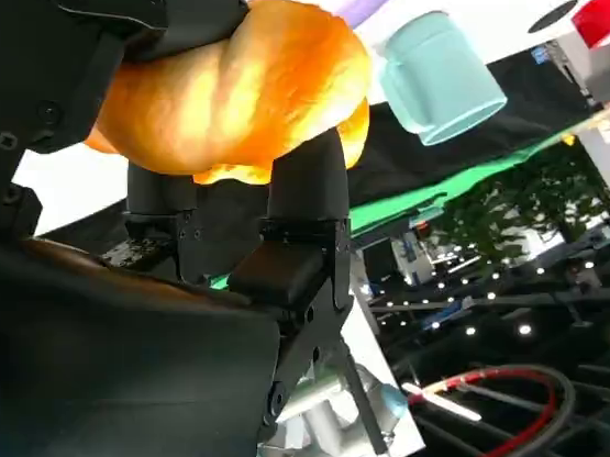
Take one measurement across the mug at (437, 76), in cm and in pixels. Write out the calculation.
Physical size ~ 8.3 cm
Endpoints: (391, 107), (476, 52)
Size in pixels = sqrt((476 - 391)**2 + (107 - 52)**2) = 101 px
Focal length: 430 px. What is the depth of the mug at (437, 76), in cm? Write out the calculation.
Distance from the camera = focal length * physical size / size in pixels = 430 * 8.3 / 101 = 35.3 cm
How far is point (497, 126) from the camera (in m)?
0.892
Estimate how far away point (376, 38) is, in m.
0.370
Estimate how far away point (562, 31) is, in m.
0.597
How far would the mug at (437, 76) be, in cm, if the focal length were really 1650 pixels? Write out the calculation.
Distance from the camera = focal length * physical size / size in pixels = 1650 * 8.3 / 101 = 135.6 cm
